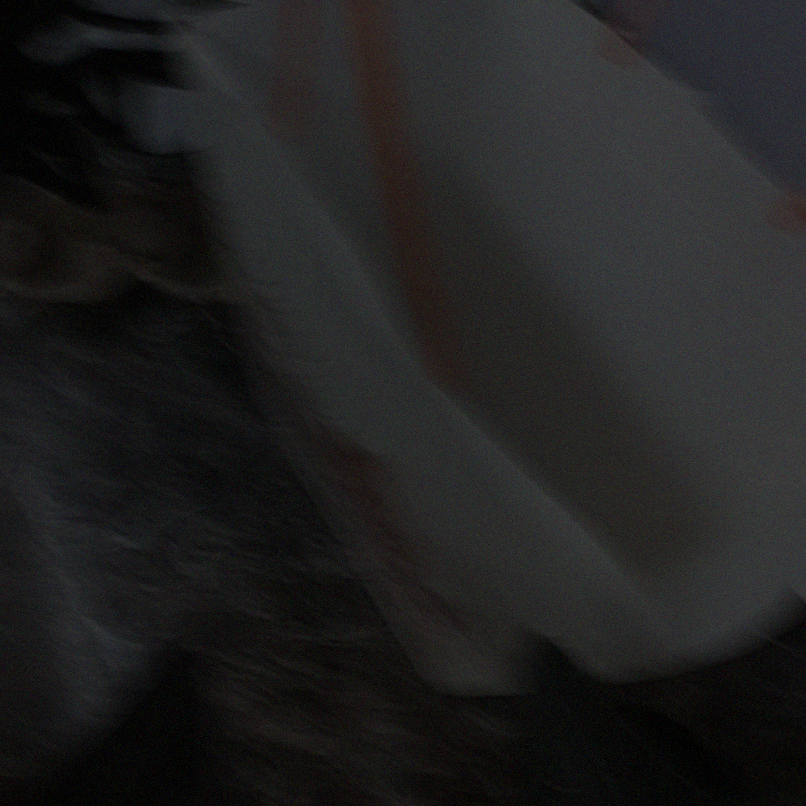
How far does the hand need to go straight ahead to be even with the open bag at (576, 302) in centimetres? 17.7 centimetres from the fingertips.
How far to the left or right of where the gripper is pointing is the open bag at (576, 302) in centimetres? Should be 8.4 centimetres right.
